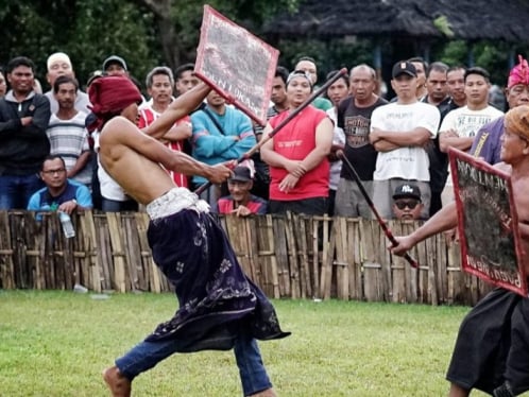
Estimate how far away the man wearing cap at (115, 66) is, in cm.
1539.1
